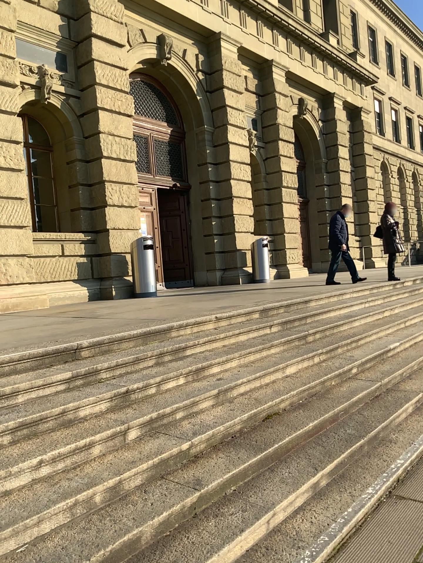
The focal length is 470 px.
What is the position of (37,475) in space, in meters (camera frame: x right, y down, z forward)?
(-0.92, 1.06, 2.48)

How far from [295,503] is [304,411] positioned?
1009mm

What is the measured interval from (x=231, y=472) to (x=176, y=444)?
404 mm

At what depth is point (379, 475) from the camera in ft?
10.3

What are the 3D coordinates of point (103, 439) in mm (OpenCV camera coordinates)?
(-660, 1016, 2883)

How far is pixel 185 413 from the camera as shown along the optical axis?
133 inches

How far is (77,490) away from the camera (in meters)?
2.46

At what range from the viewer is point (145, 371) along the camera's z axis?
382 cm

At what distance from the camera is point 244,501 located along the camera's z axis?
8.80 ft

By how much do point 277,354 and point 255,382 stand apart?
2.66 feet

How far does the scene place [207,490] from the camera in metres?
2.69

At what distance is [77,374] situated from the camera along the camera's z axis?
3473mm

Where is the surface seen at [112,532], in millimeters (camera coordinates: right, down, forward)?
(-474, 1243, 2258)

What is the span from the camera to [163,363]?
4078 mm

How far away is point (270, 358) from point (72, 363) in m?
2.00

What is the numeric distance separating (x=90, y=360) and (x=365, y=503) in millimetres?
2226

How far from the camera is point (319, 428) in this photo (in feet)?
11.8
